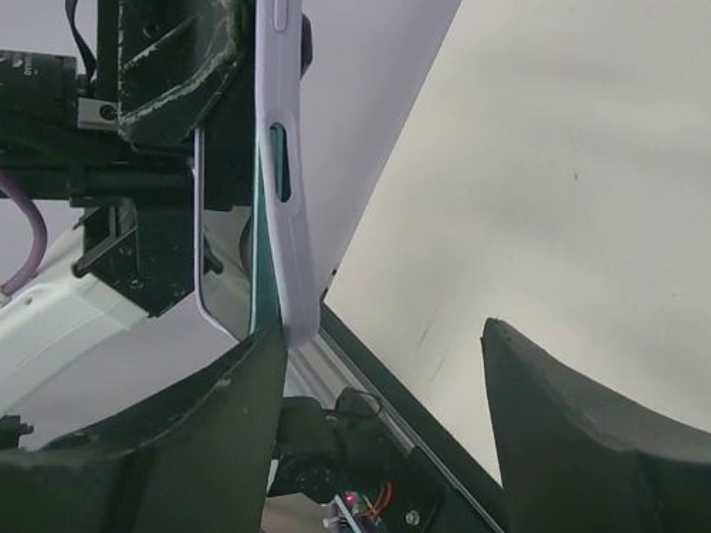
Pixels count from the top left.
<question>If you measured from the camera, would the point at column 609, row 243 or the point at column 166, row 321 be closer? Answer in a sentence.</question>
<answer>Of the point at column 609, row 243 and the point at column 166, row 321, the shallower in depth is the point at column 609, row 243.</answer>
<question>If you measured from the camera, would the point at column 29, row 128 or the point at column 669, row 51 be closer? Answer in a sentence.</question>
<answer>Of the point at column 29, row 128 and the point at column 669, row 51, the shallower in depth is the point at column 29, row 128.</answer>
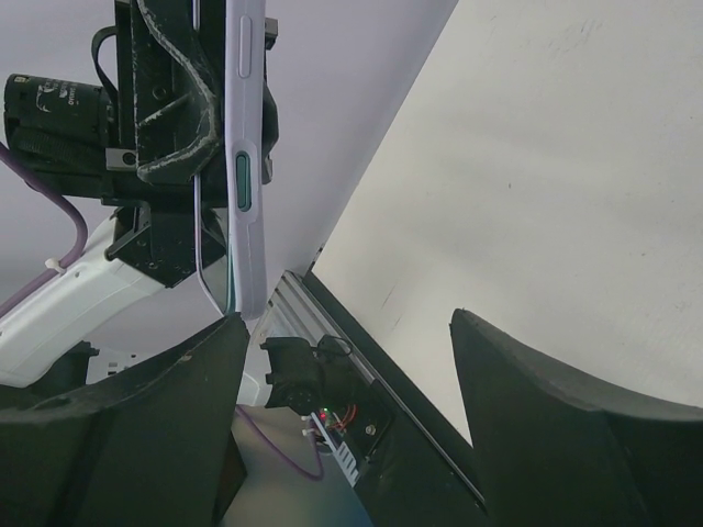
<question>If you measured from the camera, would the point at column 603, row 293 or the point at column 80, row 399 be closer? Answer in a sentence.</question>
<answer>Of the point at column 603, row 293 and the point at column 80, row 399, the shallower in depth is the point at column 80, row 399.</answer>
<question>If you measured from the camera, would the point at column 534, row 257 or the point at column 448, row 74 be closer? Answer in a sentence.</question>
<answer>Of the point at column 534, row 257 and the point at column 448, row 74, the shallower in depth is the point at column 534, row 257.</answer>
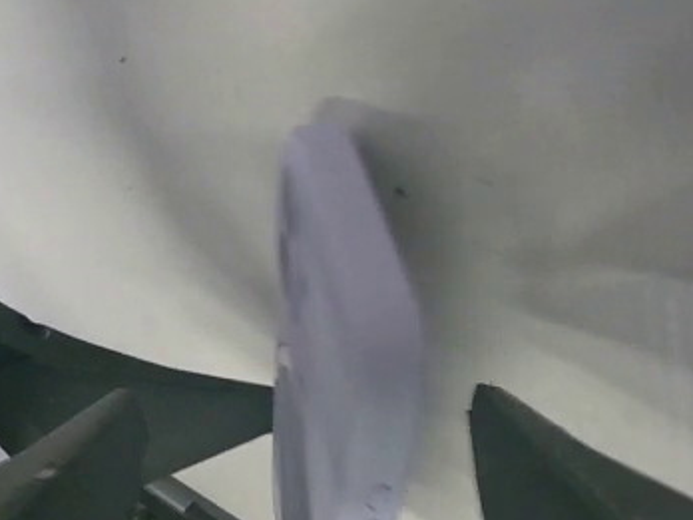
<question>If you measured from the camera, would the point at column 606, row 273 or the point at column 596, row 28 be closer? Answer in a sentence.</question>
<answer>Of the point at column 606, row 273 and the point at column 596, row 28, the shallower in depth is the point at column 596, row 28.</answer>
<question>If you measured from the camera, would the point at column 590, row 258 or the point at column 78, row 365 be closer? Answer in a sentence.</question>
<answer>Of the point at column 590, row 258 and the point at column 78, row 365, the shallower in depth is the point at column 590, row 258.</answer>
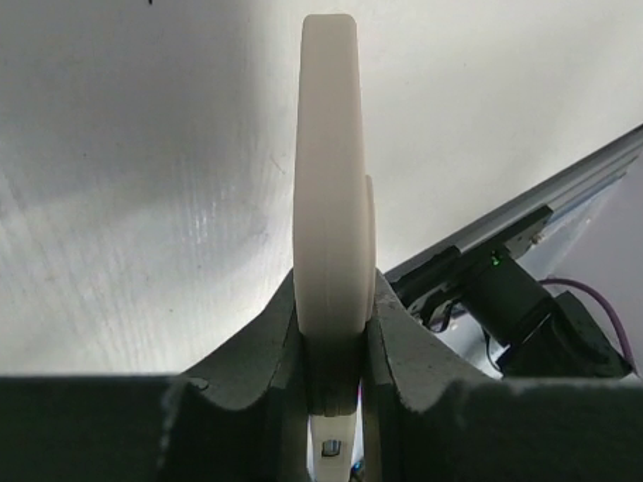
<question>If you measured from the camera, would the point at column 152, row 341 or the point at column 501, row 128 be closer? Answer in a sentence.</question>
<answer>Of the point at column 152, row 341 and the point at column 501, row 128, the shallower in depth is the point at column 152, row 341.</answer>
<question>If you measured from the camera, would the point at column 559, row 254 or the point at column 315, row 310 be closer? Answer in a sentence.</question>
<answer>Of the point at column 559, row 254 and the point at column 315, row 310, the shallower in depth is the point at column 315, row 310.</answer>
